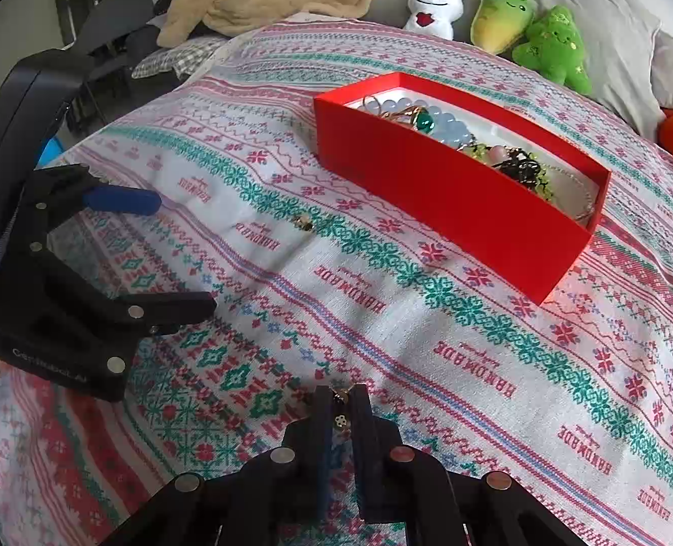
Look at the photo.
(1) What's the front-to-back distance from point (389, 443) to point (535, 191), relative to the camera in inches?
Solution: roughly 2.4in
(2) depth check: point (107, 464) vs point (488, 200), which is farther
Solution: point (488, 200)
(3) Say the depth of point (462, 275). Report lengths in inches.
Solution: roughly 5.9in
